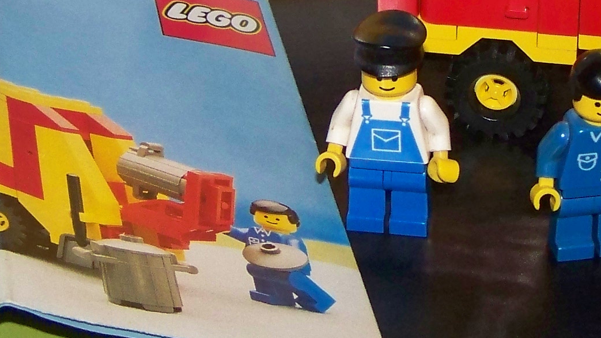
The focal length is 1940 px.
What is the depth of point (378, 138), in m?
0.36
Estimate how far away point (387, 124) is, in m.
0.36
